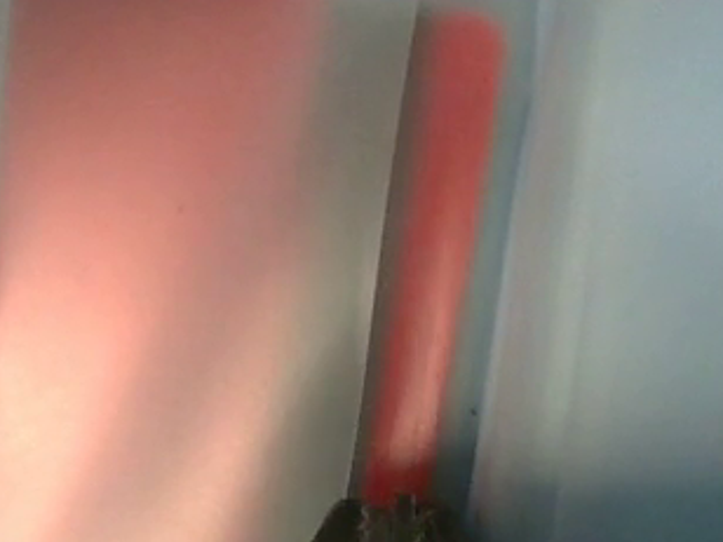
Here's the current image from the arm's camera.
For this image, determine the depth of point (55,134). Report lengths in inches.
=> 4
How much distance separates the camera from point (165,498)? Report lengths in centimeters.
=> 10
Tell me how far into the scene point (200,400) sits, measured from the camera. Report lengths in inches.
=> 4
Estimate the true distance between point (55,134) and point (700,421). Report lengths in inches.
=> 3
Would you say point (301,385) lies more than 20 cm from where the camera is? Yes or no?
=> no
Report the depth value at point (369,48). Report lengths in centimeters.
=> 9
